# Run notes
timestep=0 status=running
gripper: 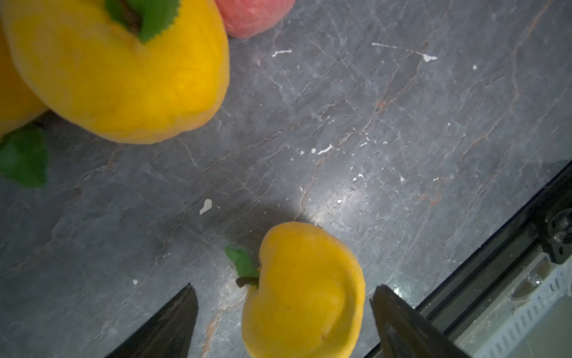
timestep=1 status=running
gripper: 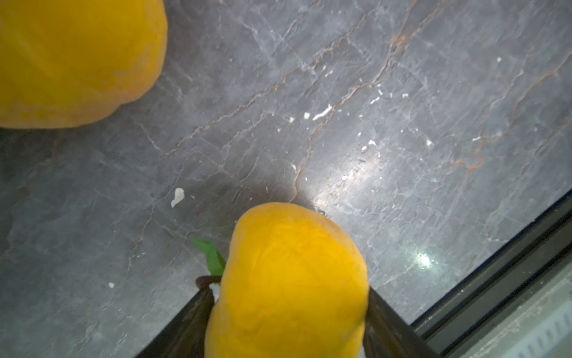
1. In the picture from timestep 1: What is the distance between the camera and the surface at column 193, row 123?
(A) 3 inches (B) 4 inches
B
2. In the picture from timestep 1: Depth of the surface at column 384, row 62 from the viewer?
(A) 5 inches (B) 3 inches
A
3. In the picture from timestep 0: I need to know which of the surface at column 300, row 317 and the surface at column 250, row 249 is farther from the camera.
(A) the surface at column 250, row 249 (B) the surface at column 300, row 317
A
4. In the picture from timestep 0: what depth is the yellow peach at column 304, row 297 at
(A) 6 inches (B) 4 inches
B
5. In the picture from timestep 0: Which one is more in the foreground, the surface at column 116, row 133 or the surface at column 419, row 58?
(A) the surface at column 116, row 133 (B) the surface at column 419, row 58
A
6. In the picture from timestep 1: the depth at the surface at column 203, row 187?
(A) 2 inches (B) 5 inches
B
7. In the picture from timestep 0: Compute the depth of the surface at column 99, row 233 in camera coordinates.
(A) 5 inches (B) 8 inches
A
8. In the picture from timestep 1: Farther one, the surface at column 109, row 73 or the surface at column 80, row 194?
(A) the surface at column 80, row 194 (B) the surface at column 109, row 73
A
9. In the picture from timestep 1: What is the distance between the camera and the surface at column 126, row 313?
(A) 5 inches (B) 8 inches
A
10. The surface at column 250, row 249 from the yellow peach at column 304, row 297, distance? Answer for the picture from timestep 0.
3 inches
